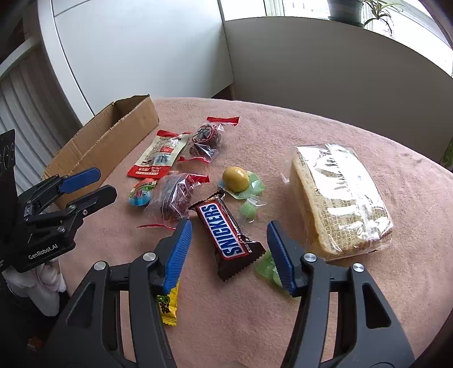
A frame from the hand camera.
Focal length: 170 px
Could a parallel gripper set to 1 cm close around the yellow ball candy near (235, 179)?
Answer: No.
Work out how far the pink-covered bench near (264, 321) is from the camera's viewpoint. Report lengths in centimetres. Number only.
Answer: 9.9
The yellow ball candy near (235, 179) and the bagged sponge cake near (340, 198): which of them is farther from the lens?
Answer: yellow ball candy
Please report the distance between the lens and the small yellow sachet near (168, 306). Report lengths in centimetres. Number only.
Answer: 10.8
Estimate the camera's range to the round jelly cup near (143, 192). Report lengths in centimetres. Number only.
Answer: 18.2
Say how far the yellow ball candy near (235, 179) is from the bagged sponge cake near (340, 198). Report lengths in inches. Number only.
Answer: 4.1
